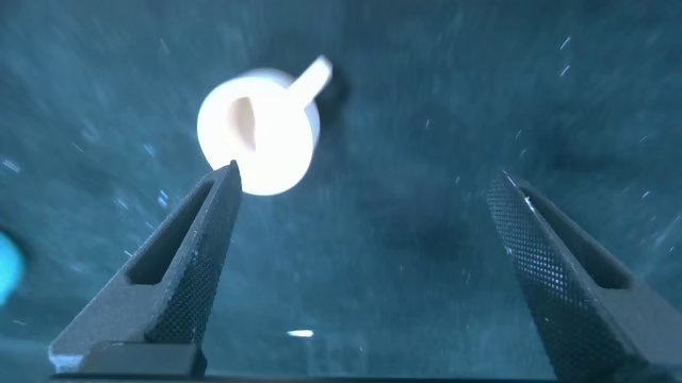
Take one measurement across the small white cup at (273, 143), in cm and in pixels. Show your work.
Real span: about 6.3 cm
Edge pixels: (258, 69), (283, 191)
Apparent span = sqrt((283 - 258)^2 + (191 - 69)^2) = 125 px
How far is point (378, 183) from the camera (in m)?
0.21
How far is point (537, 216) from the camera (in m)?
0.10
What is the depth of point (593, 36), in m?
0.17
